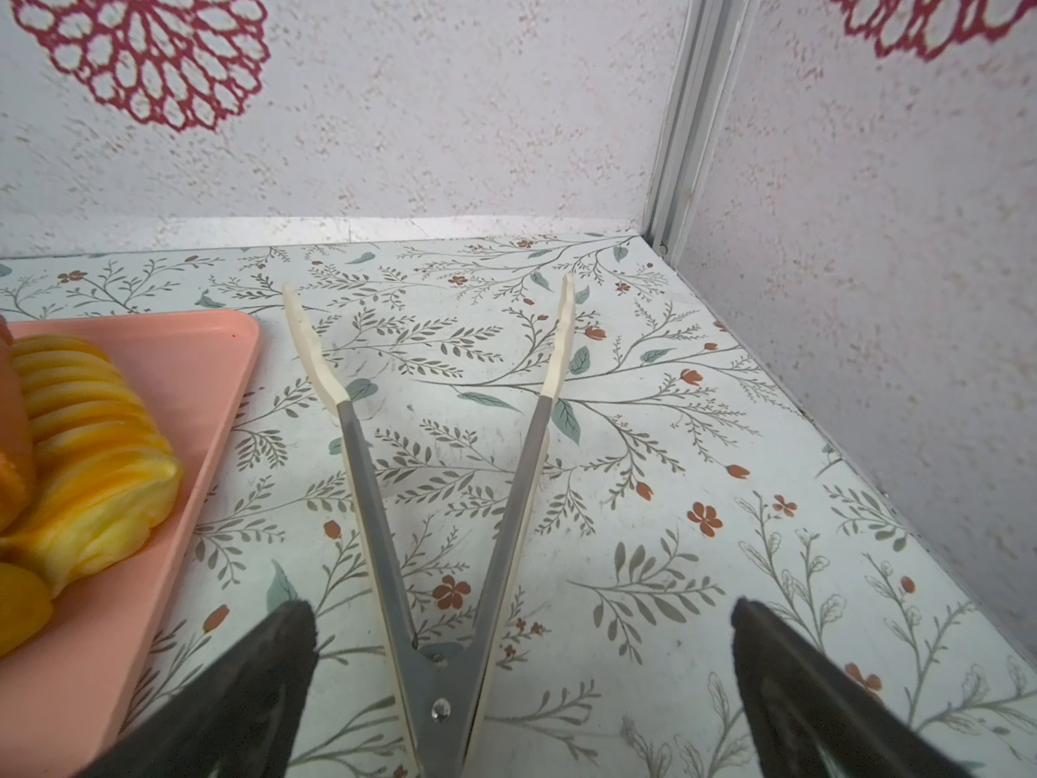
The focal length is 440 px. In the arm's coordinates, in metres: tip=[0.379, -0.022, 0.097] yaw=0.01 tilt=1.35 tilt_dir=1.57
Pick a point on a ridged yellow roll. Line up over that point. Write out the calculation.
Ridged yellow roll: pixel (89, 458)
Going straight down, the gripper lands at: (513, 744)
Offset right in the image ≈ -0.169 m
Offset up in the image ≈ 0.076 m
Image right, in the arm's axes = (cos(yaw), sin(yaw)) = (cos(0.01), sin(0.01)) = (1.000, 0.010)
Image up, in the arm's axes = (-sin(yaw), cos(yaw)) = (-0.010, 1.000)
Move = offset right × image right + offset up × image up = -0.169 × (1.000, 0.010) + 0.076 × (-0.010, 1.000) = (-0.170, 0.074) m
New position = tip + move = (0.379, -0.022) + (-0.170, 0.074) = (0.209, 0.052) m
Length of the move = √((-0.170)² + 0.074²) = 0.185 m
Lined up to begin with (within 0.02 m)? 0.185 ≥ 0.02, so no
